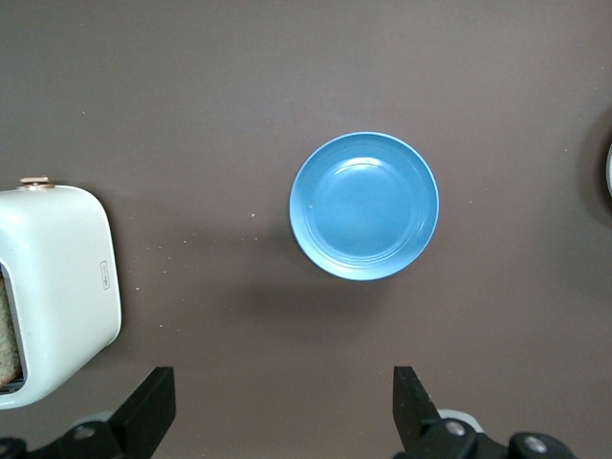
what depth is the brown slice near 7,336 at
368 mm
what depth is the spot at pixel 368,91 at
487 mm
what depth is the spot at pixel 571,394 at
576 mm
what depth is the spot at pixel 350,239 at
515 mm
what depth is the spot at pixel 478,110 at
495 mm
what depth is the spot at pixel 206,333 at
544 mm
